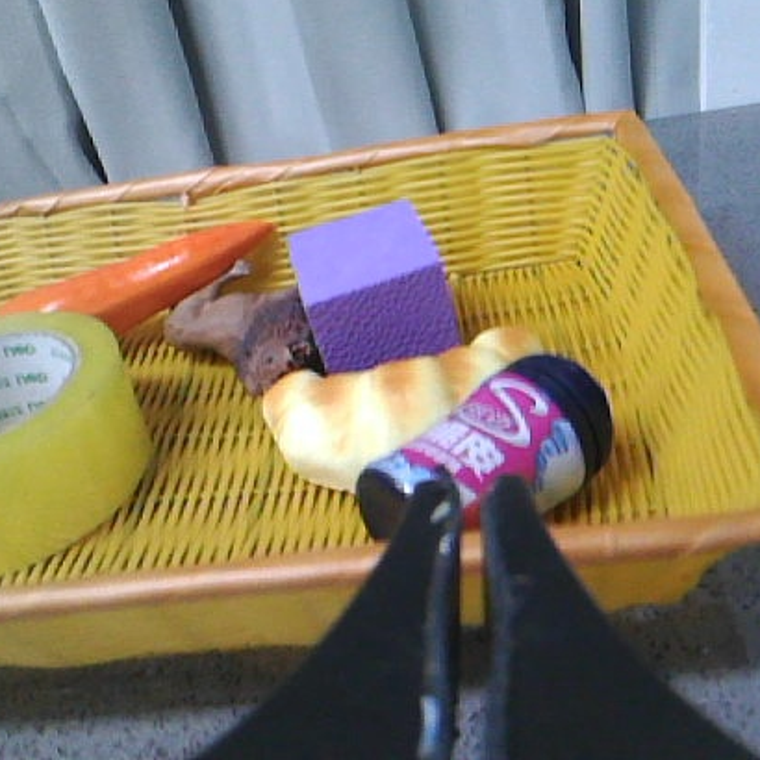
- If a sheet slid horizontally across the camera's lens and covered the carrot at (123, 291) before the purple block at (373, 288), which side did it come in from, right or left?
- Left
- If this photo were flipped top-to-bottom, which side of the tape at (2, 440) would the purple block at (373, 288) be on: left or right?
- Right
